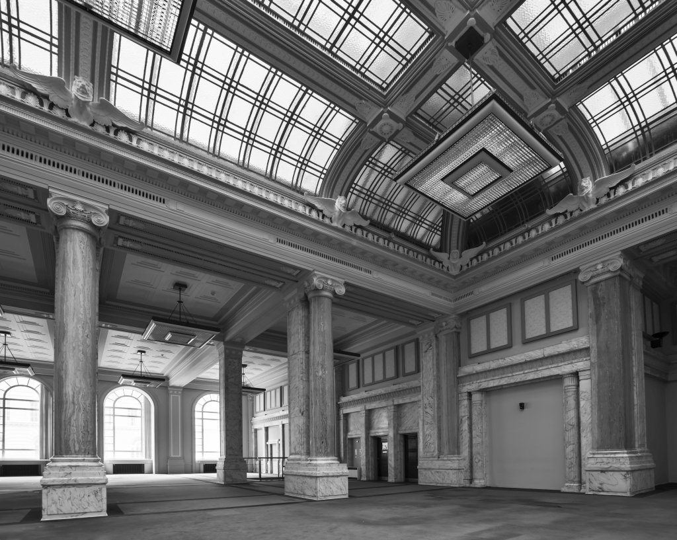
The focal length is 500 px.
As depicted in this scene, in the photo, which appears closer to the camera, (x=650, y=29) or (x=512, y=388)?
(x=650, y=29)

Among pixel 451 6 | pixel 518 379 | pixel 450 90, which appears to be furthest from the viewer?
pixel 518 379

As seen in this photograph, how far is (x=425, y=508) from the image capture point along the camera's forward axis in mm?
9820

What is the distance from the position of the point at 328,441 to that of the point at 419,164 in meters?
7.04

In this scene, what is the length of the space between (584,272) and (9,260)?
15.7 m

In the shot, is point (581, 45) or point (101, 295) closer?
point (581, 45)

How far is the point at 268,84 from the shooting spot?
11.6 meters

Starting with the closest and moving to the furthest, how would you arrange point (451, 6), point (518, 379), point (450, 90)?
point (451, 6) < point (450, 90) < point (518, 379)

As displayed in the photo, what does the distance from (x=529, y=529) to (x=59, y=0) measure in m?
10.2

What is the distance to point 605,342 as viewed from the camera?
12.0 m

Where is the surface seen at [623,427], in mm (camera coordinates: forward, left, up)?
(11250, -6393, -3549)

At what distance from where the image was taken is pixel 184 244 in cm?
1192

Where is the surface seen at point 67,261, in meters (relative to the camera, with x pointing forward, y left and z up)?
(9.42, 5.11, 0.16)

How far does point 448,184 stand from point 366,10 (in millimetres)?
4001

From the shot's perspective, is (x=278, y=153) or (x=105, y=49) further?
(x=278, y=153)

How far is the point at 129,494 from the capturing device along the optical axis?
14.0 metres

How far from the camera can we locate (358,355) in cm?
2112

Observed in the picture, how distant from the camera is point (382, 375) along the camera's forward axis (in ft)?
68.7

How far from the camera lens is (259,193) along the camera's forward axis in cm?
1277

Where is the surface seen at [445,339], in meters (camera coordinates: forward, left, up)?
(16.83, -3.61, -2.33)

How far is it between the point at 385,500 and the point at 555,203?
935 cm

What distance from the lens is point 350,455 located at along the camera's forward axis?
2222 cm

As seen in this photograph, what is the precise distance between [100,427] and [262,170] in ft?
80.5
